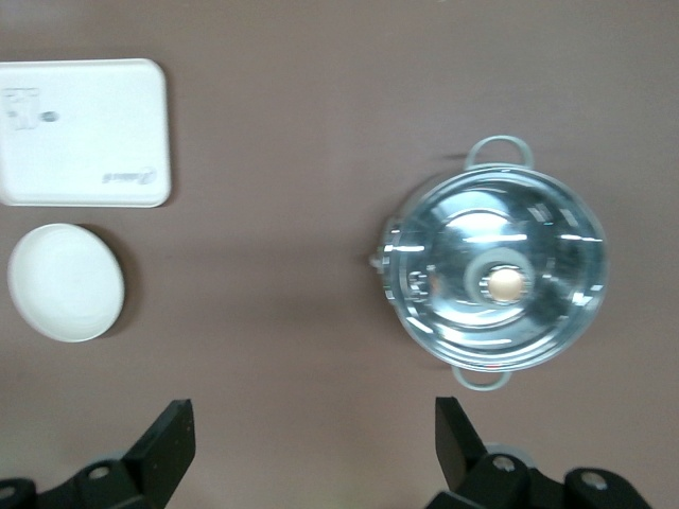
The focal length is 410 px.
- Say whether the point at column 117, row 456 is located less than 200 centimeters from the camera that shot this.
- yes
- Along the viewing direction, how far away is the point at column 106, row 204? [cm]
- around 66 centimeters
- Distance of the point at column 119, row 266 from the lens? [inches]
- around 27 inches
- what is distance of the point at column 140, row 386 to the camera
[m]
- around 0.71 meters
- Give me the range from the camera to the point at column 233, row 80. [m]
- around 0.60 meters
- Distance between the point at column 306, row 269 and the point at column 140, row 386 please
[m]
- around 0.37 meters
